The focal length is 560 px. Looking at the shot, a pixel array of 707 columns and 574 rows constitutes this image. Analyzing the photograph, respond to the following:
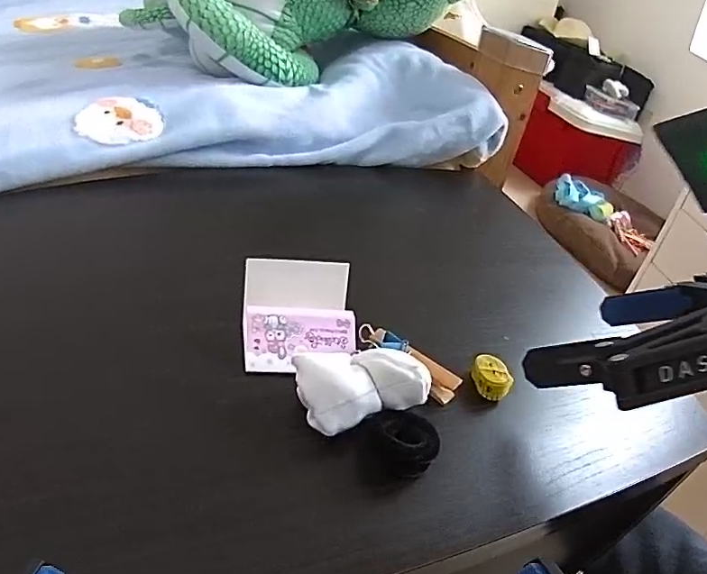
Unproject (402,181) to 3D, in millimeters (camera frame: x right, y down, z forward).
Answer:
(50, -107, 552)

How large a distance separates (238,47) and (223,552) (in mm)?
485

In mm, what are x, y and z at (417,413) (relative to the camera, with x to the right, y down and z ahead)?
(37, 70, 306)

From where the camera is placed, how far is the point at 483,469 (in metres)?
0.283

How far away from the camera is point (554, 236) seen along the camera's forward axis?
1.428m

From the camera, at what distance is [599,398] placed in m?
0.355

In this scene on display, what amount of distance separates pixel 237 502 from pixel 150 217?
25.9 centimetres

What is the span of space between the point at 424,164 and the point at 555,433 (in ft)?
1.147

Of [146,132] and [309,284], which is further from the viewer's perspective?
[146,132]

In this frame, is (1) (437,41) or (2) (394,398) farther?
(1) (437,41)

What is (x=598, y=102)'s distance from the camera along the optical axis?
60.31 inches

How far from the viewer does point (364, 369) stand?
280 millimetres

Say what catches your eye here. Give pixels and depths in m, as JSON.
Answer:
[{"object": "green plush dragon", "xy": [285, 13], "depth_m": 0.575}, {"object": "black table", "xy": [68, 383], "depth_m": 0.269}, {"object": "red box", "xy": [573, 140], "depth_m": 1.560}]

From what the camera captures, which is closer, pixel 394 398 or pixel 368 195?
pixel 394 398

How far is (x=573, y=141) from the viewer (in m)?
1.562

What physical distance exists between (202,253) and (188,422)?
0.502ft

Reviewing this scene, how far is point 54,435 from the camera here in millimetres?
241

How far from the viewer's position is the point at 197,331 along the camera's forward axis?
32.1 cm
